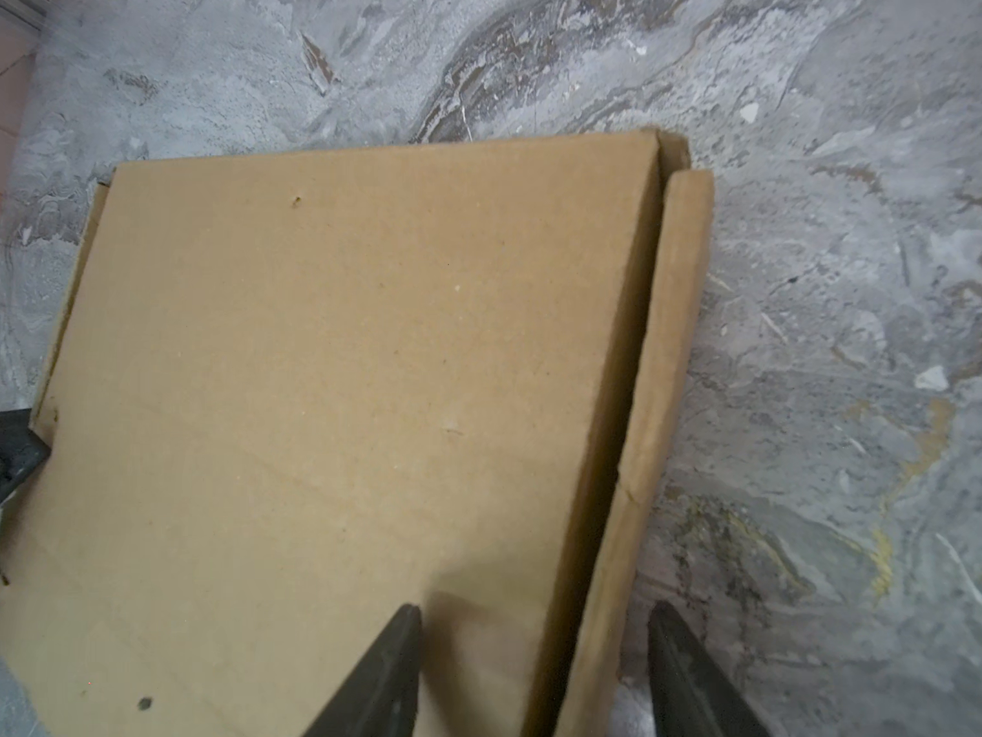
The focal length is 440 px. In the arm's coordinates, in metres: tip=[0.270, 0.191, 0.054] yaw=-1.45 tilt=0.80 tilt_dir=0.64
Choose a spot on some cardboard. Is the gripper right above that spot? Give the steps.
Cardboard: at (372, 351)
Where the gripper would land: (528, 626)
Offset right in the image ≈ -0.039 m
Offset up in the image ≈ 0.060 m
Image right, in the arm's axes = (cos(yaw), sin(yaw)) = (cos(-1.45), sin(-1.45)) = (0.121, -0.993)
Image up, in the arm's axes = (-sin(yaw), cos(yaw)) = (0.993, 0.121)
Move = offset right × image right + offset up × image up = -0.039 × (0.121, -0.993) + 0.060 × (0.993, 0.121) = (0.055, 0.046) m
Target = tip + move = (0.270, 0.191) + (0.055, 0.046) = (0.325, 0.237) m
Length of the move = √(0.055² + 0.046²) = 0.072 m
Lined up (within 0.02 m)? 0.072 ≥ 0.02, so no
